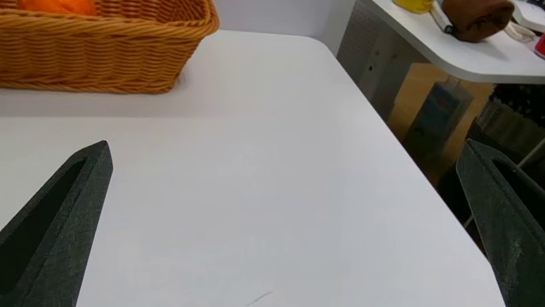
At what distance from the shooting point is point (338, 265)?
0.337 metres

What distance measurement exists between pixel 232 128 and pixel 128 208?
0.473ft

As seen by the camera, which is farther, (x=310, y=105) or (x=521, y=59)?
(x=521, y=59)

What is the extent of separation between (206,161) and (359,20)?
0.734m

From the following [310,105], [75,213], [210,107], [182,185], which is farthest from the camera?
[310,105]

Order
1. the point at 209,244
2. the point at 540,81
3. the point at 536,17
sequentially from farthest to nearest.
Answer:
the point at 536,17 → the point at 540,81 → the point at 209,244

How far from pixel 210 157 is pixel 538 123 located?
126.4cm

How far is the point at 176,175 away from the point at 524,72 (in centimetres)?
59.9

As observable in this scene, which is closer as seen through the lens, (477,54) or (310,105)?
(310,105)

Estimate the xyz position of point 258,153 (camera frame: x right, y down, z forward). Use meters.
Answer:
(-0.013, 0.000, 0.421)

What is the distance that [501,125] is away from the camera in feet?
4.729

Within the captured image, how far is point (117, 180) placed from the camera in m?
0.353

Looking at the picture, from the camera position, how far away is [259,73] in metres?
0.539

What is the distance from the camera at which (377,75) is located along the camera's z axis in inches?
39.55

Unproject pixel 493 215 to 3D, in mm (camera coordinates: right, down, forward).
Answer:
(50, 14, 105)

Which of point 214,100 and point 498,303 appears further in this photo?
point 214,100

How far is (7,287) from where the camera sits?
0.074 m

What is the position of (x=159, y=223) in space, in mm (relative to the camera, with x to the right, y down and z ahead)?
(-84, 52, 329)

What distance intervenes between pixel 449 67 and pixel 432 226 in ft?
1.225

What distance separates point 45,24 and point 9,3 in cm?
19.2

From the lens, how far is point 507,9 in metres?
0.742

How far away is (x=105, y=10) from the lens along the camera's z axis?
1.709ft

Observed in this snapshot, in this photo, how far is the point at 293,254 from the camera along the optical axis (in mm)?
336
